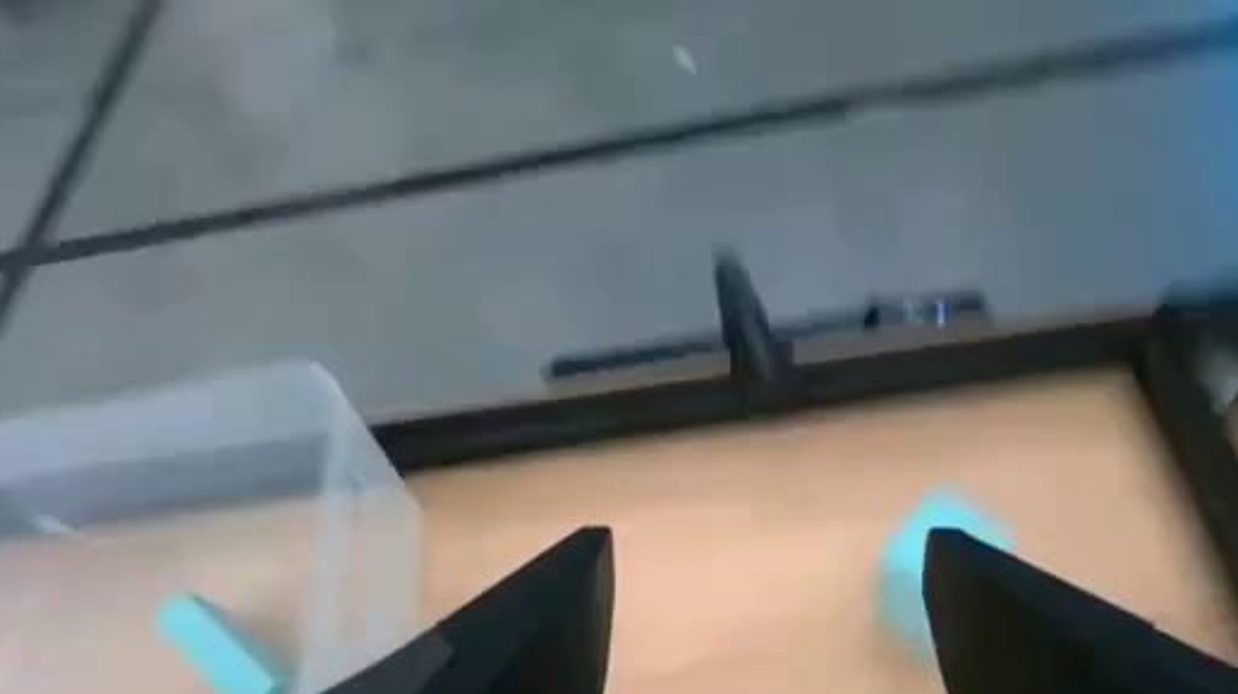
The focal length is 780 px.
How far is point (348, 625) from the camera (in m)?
0.27
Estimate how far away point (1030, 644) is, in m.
0.08
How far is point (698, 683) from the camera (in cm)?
29.2
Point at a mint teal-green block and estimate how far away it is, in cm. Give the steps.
Position in the image: (228, 659)
Edges: (201, 675), (244, 633)
Size in pixels = √((244 - 201)² + (675 - 633)²) = 60 px
Actual size ≈ 2.3 cm
Distance = focal length · actual size / size in pixels = 780 · 2.3 / 60 = 29.9 cm
